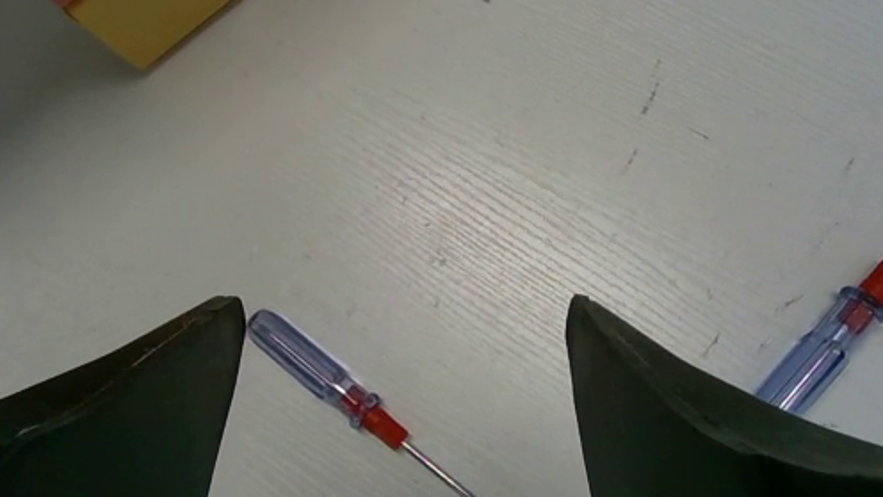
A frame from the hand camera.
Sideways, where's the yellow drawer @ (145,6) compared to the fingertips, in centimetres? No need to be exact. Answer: 15 cm to the left
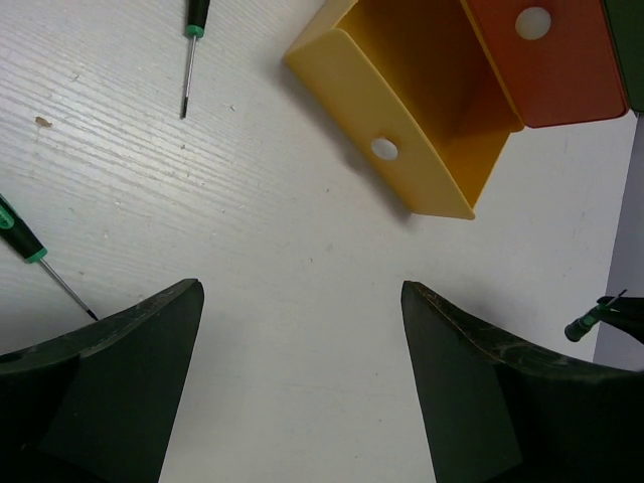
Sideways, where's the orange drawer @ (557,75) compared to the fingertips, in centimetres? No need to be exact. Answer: 18 cm to the right
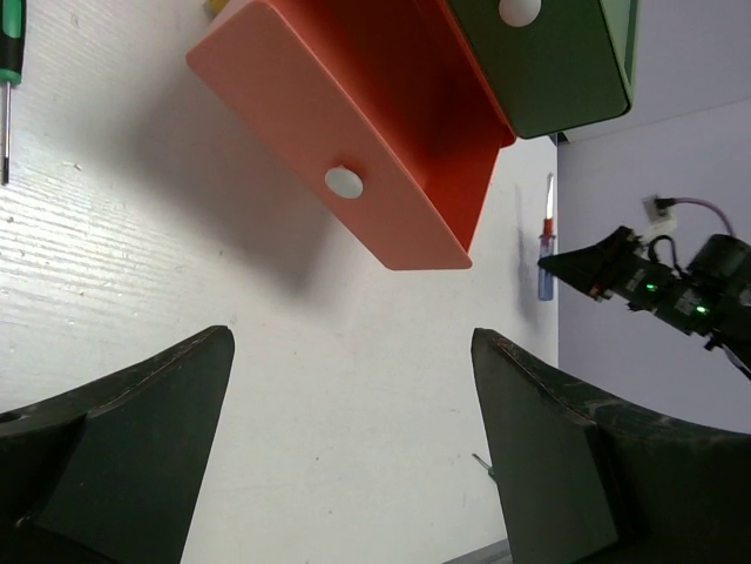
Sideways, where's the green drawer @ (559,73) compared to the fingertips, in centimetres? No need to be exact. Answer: 12 cm to the right
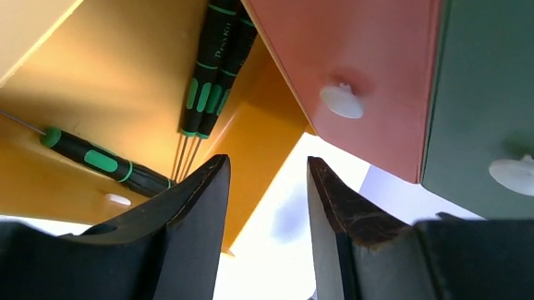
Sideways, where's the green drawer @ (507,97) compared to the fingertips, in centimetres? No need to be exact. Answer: 7 cm to the right
